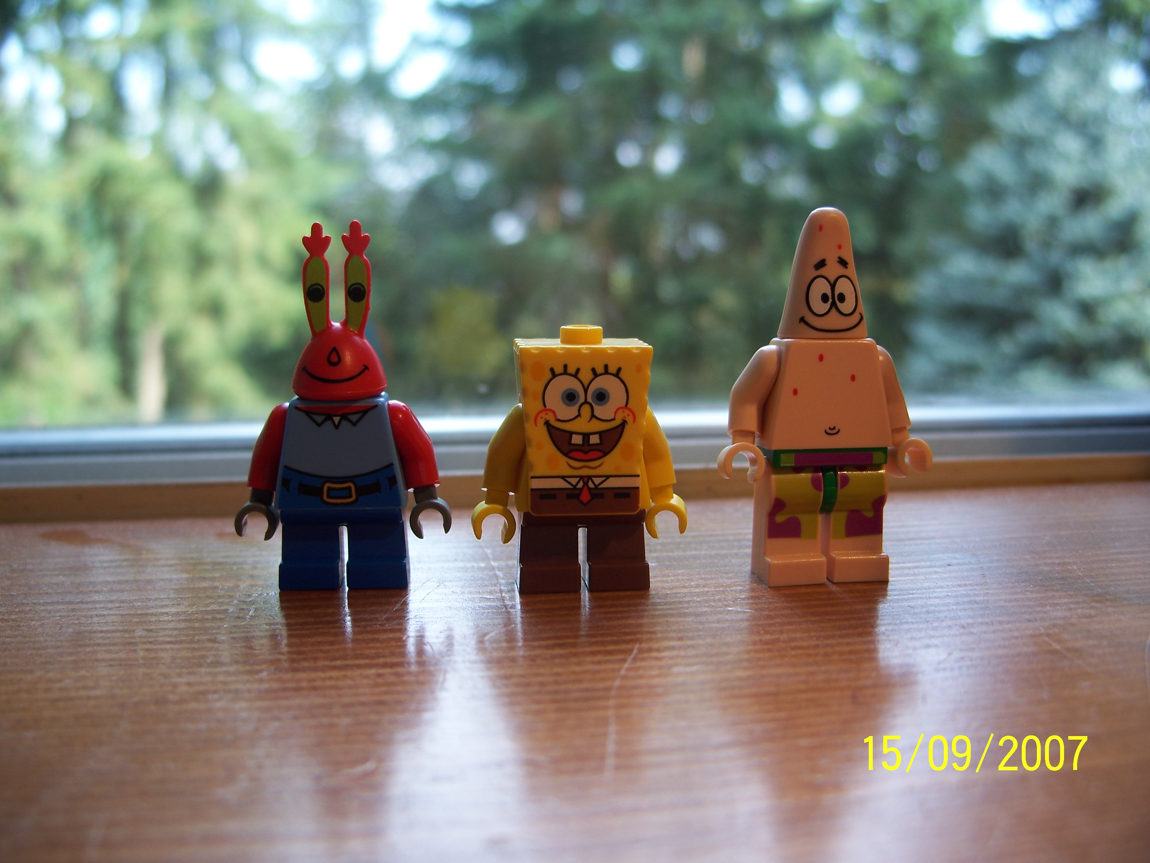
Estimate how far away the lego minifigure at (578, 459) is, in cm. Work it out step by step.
Edge pixels: (578, 324), (578, 591)
Actual size ≈ 3.2 cm
Apparent size = 591 − 324 = 267 px
Focal length ≈ 1230 px
Depth = focal length × actual size / apparent size = 1230 × 3.2 / 267 = 14.7 cm
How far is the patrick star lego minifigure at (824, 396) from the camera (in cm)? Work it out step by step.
Edge pixels: (834, 208), (767, 583)
Actual size ≈ 4.7 cm
Apparent size = √((834 − 767)² + (583 − 208)²) = 381 px
Depth = focal length × actual size / apparent size = 1230 × 4.7 / 381 = 15.2 cm
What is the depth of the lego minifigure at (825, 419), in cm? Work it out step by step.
Edge pixels: (830, 208), (771, 585)
Actual size ≈ 4.7 cm
Apparent size = √((830 − 771)² + (585 − 208)²) = 382 px
Depth = focal length × actual size / apparent size = 1230 × 4.7 / 382 = 15.1 cm
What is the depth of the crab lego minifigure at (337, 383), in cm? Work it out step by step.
Edge pixels: (353, 220), (362, 588)
Actual size ≈ 4.5 cm
Apparent size = √((362 − 353)² + (588 − 220)²) = 368 px
Depth = focal length × actual size / apparent size = 1230 × 4.5 / 368 = 15.0 cm
